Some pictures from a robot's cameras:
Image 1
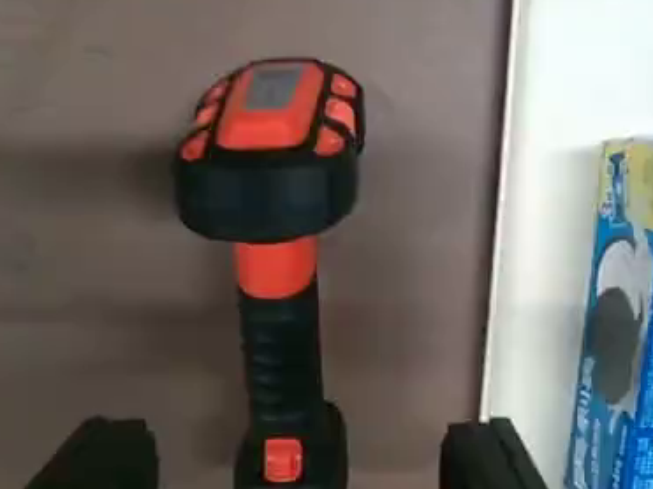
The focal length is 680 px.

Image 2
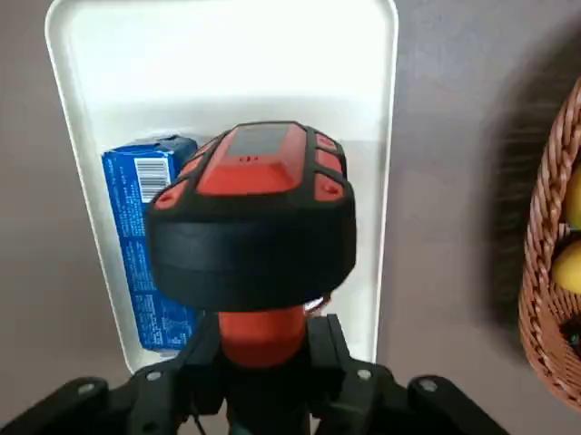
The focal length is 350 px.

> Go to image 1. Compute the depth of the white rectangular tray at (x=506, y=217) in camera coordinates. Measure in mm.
Approximately 318 mm.
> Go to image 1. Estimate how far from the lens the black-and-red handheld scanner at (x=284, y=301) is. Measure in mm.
The black-and-red handheld scanner at (x=284, y=301) sits about 259 mm away.
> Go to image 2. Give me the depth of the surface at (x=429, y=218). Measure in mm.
304 mm from the camera.
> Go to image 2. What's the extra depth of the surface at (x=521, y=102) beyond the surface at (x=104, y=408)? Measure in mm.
Close to 173 mm.
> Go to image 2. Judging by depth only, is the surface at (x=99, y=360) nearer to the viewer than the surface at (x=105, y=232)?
no
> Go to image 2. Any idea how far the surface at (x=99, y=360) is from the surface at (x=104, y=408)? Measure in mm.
approx 357 mm
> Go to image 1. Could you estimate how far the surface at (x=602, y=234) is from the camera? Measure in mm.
Roughly 308 mm from the viewpoint.
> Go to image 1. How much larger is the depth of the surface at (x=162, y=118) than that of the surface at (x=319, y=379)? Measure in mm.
47 mm, approximately.
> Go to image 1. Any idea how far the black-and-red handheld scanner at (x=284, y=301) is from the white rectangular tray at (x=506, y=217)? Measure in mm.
Straight line: 121 mm.
